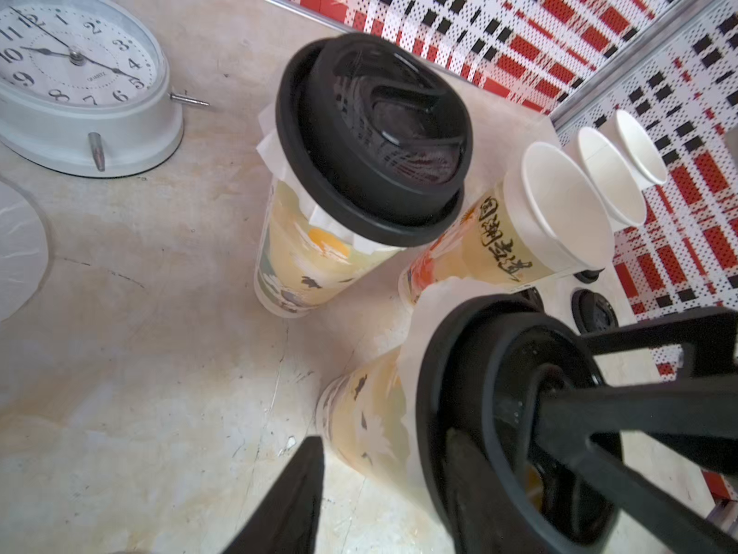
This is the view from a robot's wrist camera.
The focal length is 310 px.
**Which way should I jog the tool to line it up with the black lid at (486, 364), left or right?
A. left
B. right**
B

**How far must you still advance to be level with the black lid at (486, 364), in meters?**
0.009 m

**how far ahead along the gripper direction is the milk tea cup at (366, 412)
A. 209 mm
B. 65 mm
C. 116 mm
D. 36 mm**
D

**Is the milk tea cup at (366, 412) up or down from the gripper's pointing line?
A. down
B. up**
A

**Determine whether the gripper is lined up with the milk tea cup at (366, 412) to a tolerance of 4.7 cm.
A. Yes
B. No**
A

